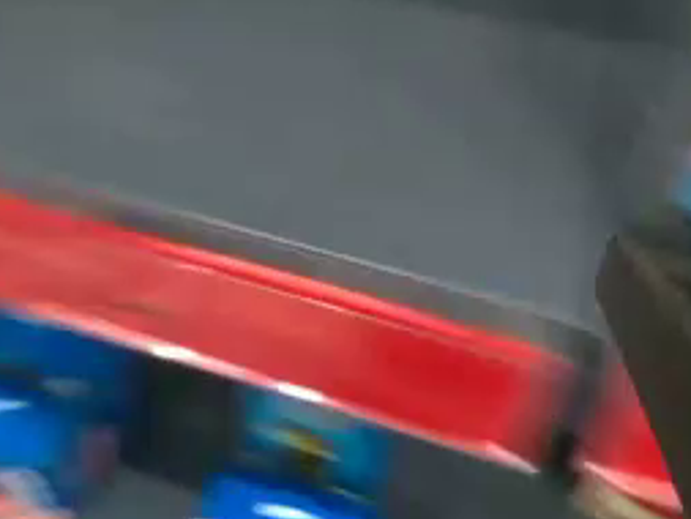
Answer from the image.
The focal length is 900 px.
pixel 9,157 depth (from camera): 0.29 metres
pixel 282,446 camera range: 0.62 metres
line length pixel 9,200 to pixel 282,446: 0.38 metres
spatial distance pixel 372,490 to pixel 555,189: 0.37 metres
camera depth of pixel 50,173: 0.29 metres
